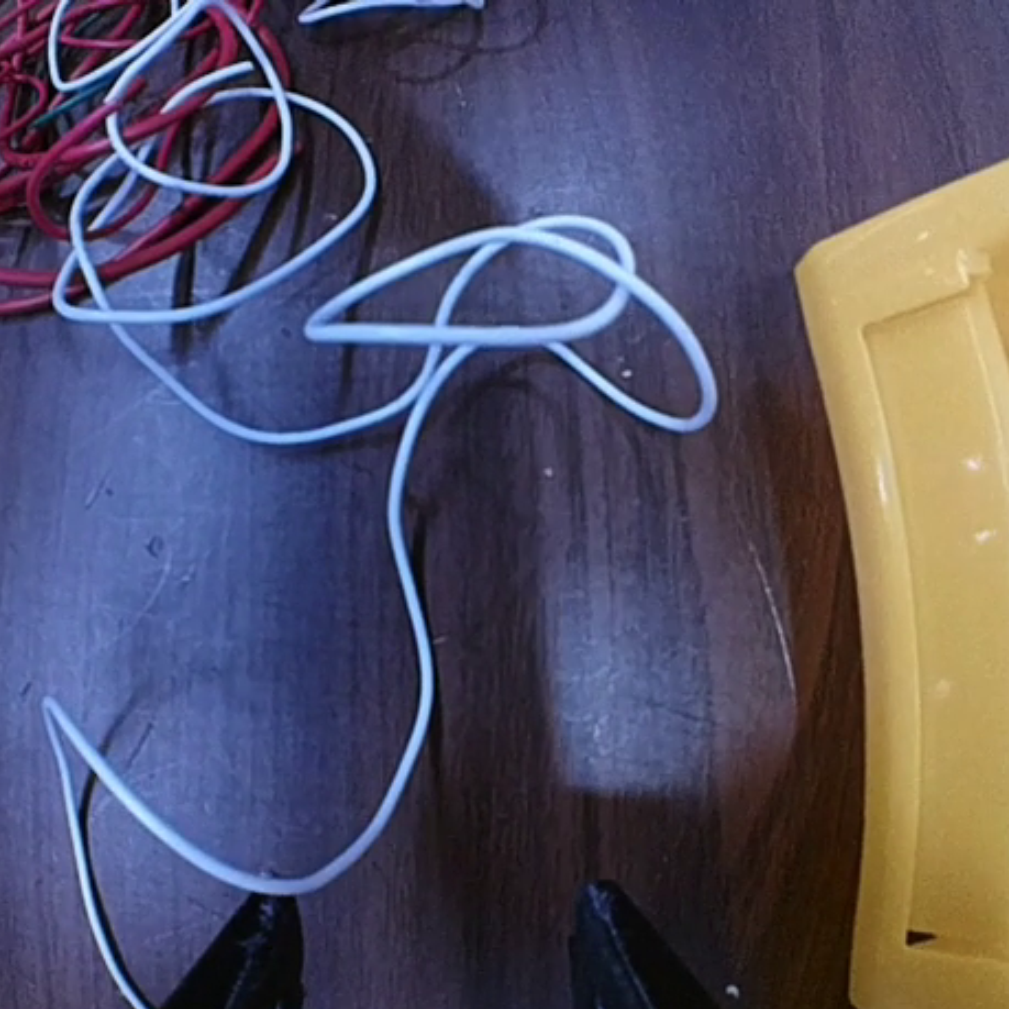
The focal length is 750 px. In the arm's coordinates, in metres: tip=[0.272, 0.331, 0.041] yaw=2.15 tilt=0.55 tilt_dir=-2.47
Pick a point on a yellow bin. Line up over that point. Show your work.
Yellow bin: pixel (963, 308)
Spot straight below the gripper: (445, 859)
Gap right in the image ≈ 0.073 m
Gap up in the image ≈ 0.079 m
Image right, in the arm's axes = (cos(yaw), sin(yaw)) = (cos(2.15), sin(2.15)) = (-0.547, 0.837)
Image up, in the arm's axes = (-sin(yaw), cos(yaw)) = (-0.837, -0.547)
Move = gap right × image right + gap up × image up = 0.073 × (-0.547, 0.837) + 0.079 × (-0.837, -0.547) = (-0.106, 0.018) m
New position = tip + move = (0.272, 0.331) + (-0.106, 0.018) = (0.166, 0.349) m
Distance to move = √((-0.106)² + 0.018²) = 0.108 m
Lined up before moving (within 0.02 m)? 0.108 ≥ 0.02, so no
